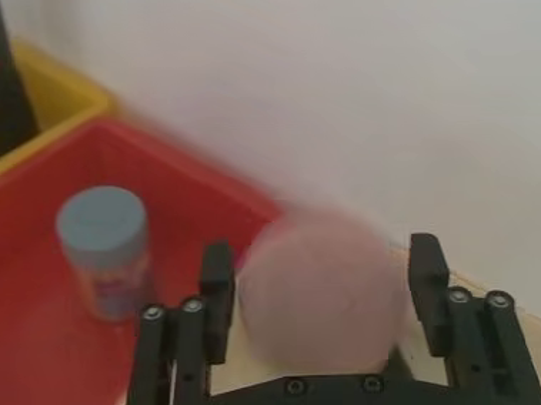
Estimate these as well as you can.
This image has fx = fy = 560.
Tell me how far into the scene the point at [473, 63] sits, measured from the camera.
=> about 9.6 in
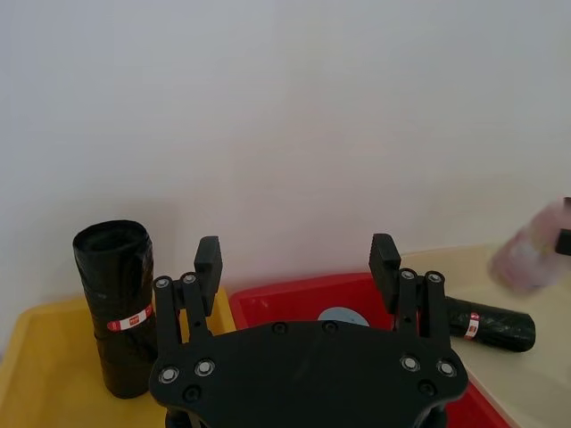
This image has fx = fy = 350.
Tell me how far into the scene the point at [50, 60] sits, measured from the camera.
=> about 8.8 in
